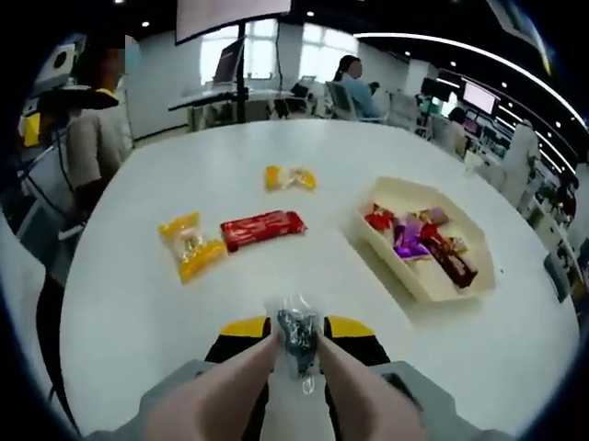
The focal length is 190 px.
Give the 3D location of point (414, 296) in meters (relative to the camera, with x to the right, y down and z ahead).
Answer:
(0.106, 0.063, 0.147)

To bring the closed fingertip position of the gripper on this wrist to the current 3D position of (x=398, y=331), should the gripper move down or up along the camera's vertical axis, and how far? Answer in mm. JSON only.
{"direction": "down", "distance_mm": 32}

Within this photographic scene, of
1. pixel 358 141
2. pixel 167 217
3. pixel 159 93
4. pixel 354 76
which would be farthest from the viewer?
pixel 159 93

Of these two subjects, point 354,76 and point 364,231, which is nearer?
point 364,231

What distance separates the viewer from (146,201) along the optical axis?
231 millimetres

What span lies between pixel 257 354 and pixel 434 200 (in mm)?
319

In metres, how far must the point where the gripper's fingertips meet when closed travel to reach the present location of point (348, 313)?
0.038

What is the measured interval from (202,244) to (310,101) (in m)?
5.145

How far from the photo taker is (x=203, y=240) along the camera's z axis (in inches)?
6.79

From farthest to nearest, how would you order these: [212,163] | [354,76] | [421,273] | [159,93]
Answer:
1. [159,93]
2. [354,76]
3. [212,163]
4. [421,273]

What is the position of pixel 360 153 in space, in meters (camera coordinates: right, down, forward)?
(0.143, -0.168, 0.408)

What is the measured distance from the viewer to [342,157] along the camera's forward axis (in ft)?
1.237

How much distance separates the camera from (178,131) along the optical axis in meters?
3.372

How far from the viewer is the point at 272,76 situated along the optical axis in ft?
11.739

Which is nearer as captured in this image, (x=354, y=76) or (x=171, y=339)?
(x=171, y=339)

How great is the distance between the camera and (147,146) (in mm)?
427

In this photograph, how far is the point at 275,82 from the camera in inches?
144.57

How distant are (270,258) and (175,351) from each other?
0.121m

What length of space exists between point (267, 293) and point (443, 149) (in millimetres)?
2275

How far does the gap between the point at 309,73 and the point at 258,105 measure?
3.062 m

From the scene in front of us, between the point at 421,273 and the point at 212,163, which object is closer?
the point at 421,273

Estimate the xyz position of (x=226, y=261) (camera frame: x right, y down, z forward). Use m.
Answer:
(-0.067, 0.032, 0.173)

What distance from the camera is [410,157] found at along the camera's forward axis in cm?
46.1

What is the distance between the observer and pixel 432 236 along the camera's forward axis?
19.4 cm

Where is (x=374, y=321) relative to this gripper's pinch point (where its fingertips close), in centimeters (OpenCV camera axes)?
(5.2, 2.3, 1.2)

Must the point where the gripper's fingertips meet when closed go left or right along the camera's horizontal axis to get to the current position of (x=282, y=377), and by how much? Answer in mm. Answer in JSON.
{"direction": "left", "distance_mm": 22}

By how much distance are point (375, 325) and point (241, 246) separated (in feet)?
0.470
